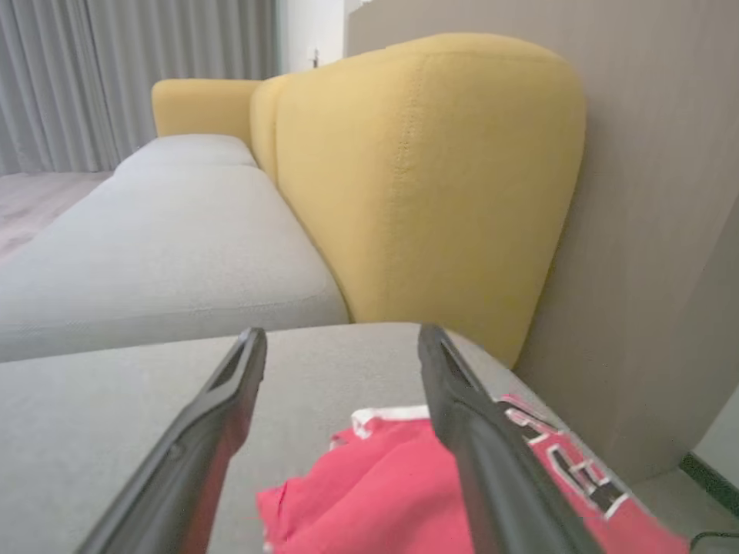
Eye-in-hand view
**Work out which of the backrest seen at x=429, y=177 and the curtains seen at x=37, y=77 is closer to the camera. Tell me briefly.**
The backrest is closer to the camera.

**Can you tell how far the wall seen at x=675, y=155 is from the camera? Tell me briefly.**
Depth: 0.464 m.

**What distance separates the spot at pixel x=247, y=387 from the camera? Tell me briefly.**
Its depth is about 0.086 m.

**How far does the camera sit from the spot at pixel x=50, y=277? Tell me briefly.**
Around 0.505 m.

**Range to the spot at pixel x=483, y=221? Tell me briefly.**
Close to 0.540 m.

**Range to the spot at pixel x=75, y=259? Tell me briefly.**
Depth: 0.553 m.

